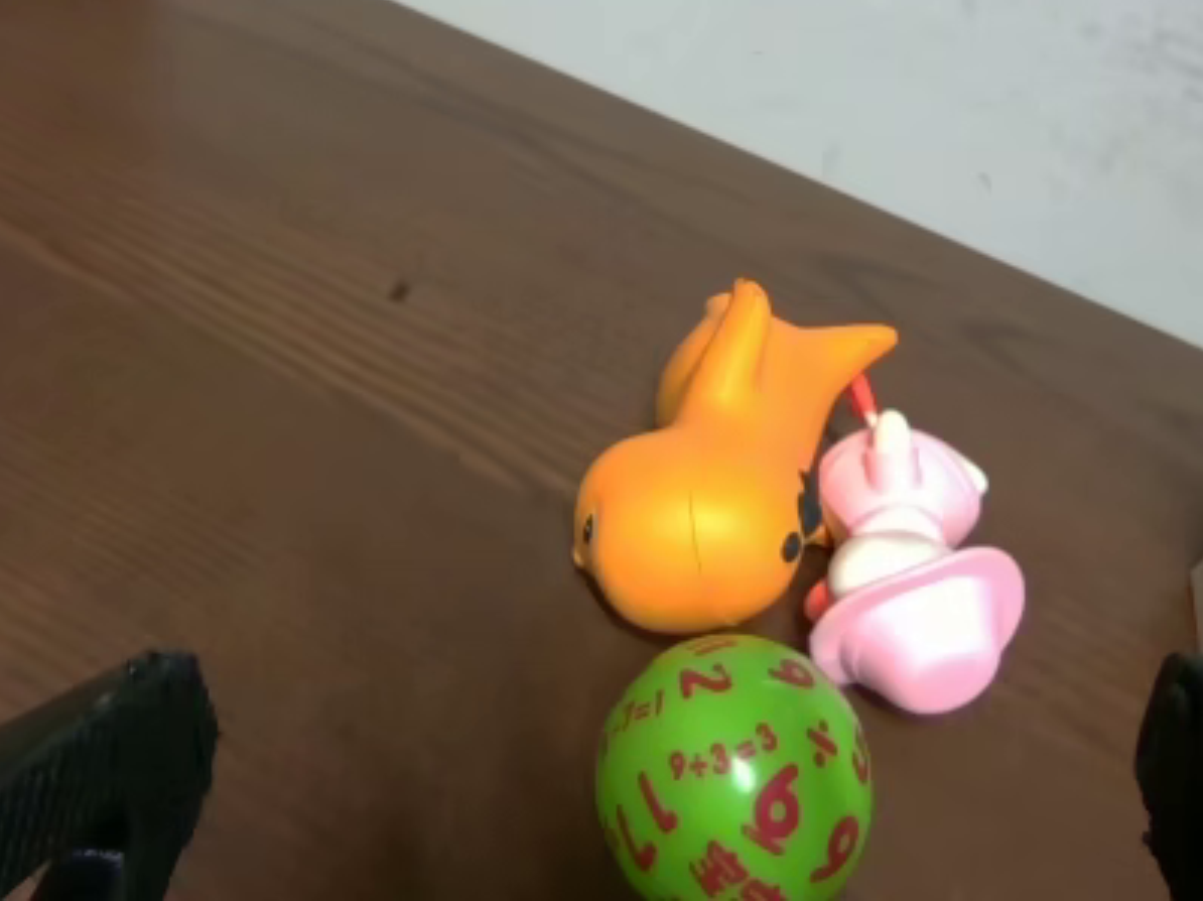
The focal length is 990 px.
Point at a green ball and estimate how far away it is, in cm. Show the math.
Location: (736, 799)
Edge pixels: (596, 767), (865, 767)
Span in the image = 865 − 596 = 269 px
Actual span ≈ 6.2 cm
Depth = focal length × actual span ÷ span in the image = 990 × 6.2 ÷ 269 = 22.8 cm
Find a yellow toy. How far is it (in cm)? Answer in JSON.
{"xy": [690, 524], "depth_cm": 27.5}
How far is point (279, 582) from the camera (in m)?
0.284
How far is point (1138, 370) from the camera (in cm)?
54.9
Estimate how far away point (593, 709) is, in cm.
28.2
